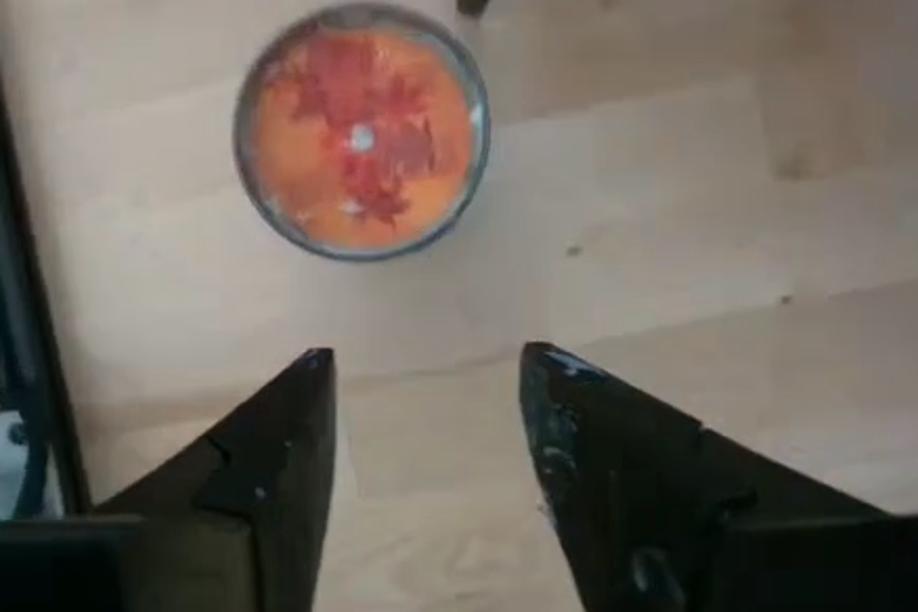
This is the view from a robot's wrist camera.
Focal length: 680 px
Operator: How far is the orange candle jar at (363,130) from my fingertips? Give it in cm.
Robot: 12.9 centimeters.
